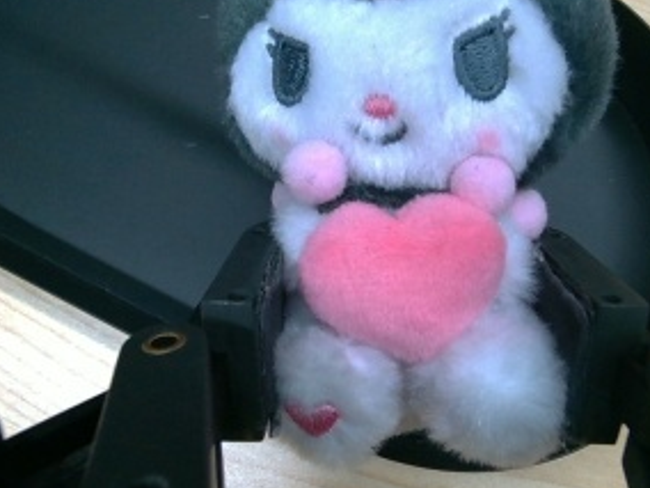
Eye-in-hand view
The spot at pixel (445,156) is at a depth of 7.0 cm.
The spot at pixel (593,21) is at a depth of 6.3 cm.
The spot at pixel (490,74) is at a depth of 6.5 cm.
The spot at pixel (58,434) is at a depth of 6.7 cm.
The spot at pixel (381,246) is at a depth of 7.1 cm.
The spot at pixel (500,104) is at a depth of 6.6 cm.
